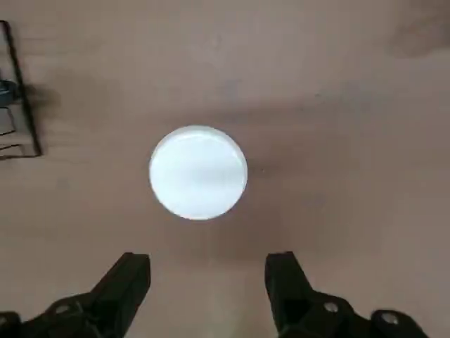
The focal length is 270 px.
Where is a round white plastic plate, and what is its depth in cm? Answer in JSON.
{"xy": [197, 170], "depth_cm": 48.6}
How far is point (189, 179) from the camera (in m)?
0.492
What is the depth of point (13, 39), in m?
0.452
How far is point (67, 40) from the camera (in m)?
0.450
